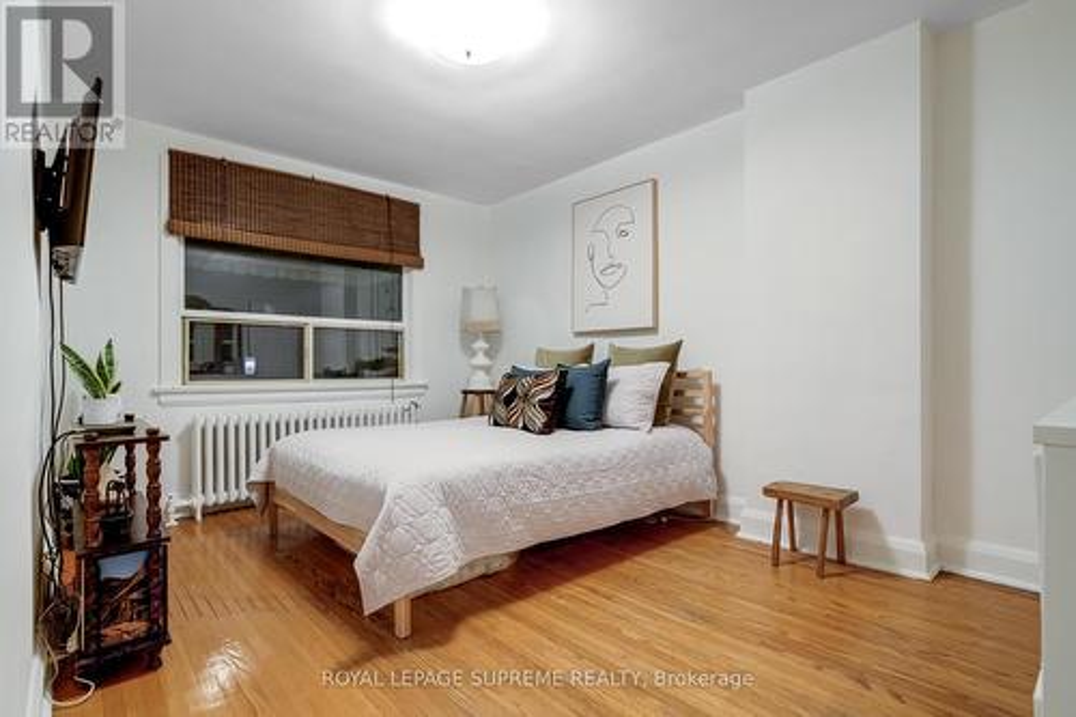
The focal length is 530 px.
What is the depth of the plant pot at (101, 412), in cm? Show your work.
Opposite edges: (81, 410), (122, 410)
Real size: about 15.0 cm
Apparent size = 122 - 81 = 41 px
Depth = focal length * real size / apparent size = 530 * 15.0 / 41 = 193.9 cm
